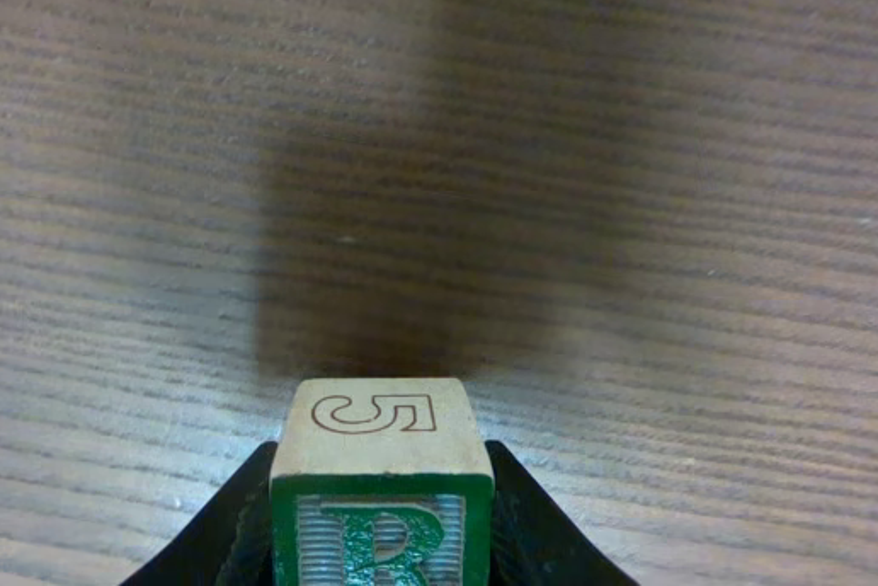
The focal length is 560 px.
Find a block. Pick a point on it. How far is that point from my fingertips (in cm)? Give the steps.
Where the fingertips would meet: pixel (366, 476), depth: about 9.5 cm
Block: pixel (380, 476), depth: about 7.3 cm
Forward = object depth - fingertip depth = 7.3 - 9.5 = -2.2 cm
Right of the fingertips: about 0.2 cm
Down from the fingertips: about -0.8 cm
Distance = sqrt(forward^2 + right^2 + down^2) = sqrt((-2.2)^2 + 0.2^2 + (-0.8)^2) = 2.3 cm
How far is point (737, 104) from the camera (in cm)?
10.4
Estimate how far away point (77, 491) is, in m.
0.121
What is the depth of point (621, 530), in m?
0.120
